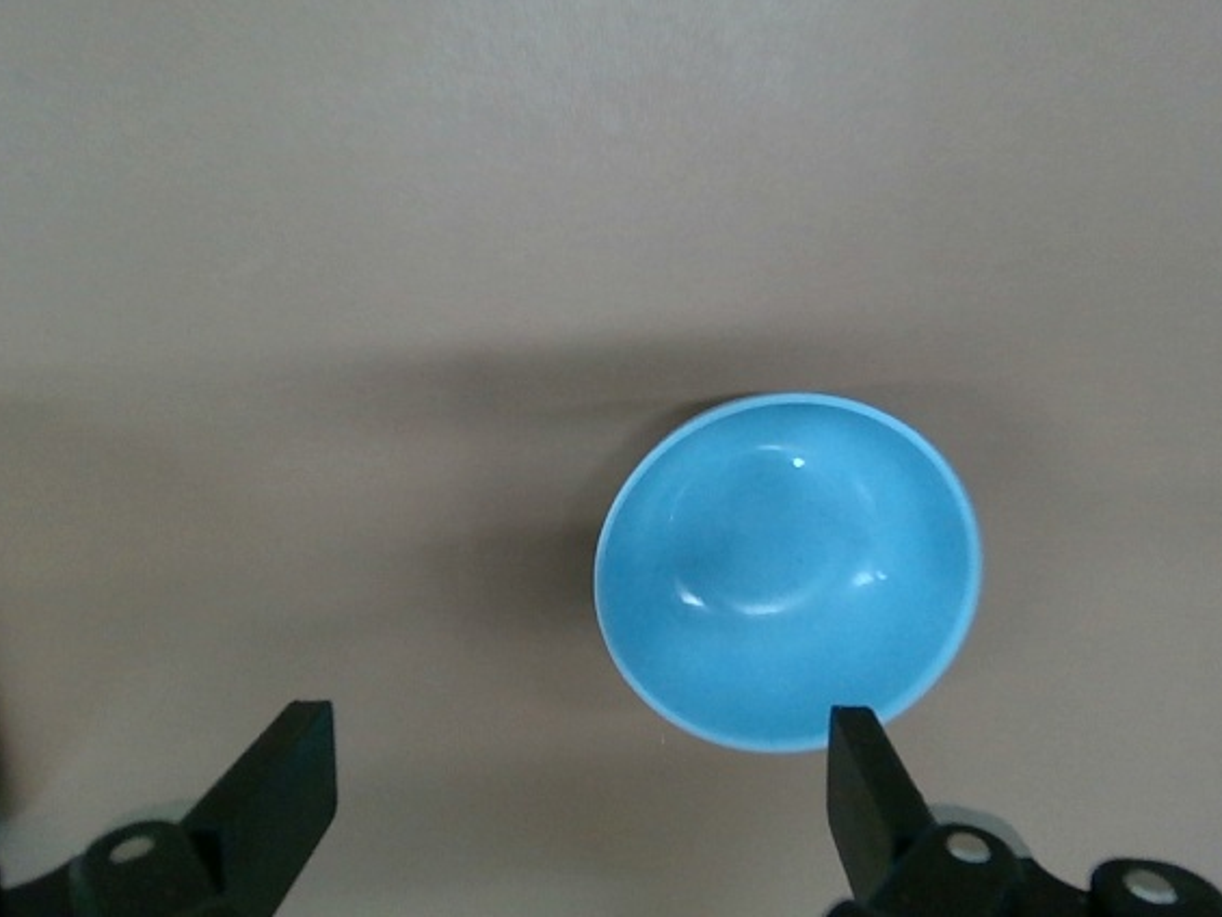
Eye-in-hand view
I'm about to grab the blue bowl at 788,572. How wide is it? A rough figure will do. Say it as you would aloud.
fourteen centimetres
